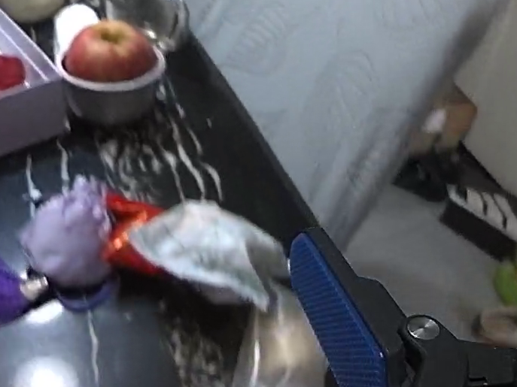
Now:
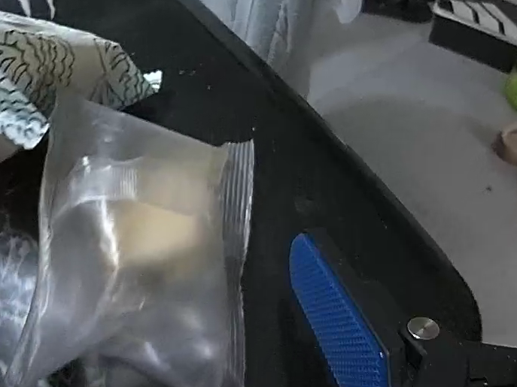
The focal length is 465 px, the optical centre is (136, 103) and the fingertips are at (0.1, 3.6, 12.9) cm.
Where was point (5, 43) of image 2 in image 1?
[252, 247]
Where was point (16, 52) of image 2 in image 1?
[255, 253]
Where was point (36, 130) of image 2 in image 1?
[261, 298]
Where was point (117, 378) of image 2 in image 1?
out of view
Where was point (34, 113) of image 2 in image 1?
[263, 290]
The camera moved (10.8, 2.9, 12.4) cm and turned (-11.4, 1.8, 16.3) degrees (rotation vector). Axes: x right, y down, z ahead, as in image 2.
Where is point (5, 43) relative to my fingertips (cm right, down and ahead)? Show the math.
Same point in image 1: (252, 247)
Lens distortion: too large to triangulate
Depth by eye ≈ 13.2 cm
Right of the camera = (x − centre x) × depth ÷ focal length = (5 − 136) × 13.2 ÷ 465 = -3.7 cm
Down from the camera = (y − centre y) × depth ÷ focal length = (43 − 103) × 13.2 ÷ 465 = -1.7 cm
From the fingertips = (right, down, depth) − fingertips = (-3.7, -1.7, 13.2) − (0.1, 3.6, 12.9) = (-3.8, -5.3, 0.3) cm
Between the fingers? no
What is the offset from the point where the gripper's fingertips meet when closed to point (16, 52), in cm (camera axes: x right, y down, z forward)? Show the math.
Same point in image 1: (255, 253)
Lens distortion: too large to triangulate
Depth by eye ≈ 13.5 cm
Right of the camera = (x − centre x) × depth ÷ focal length = (16 − 136) × 13.5 ÷ 465 = -3.5 cm
Down from the camera = (y − centre y) × depth ÷ focal length = (52 − 103) × 13.5 ÷ 465 = -1.5 cm
From the fingertips = (right, down, depth) − fingertips = (-3.5, -1.5, 13.5) − (0.1, 3.6, 12.9) = (-3.6, -5.1, 0.6) cm
Between the fingers? no
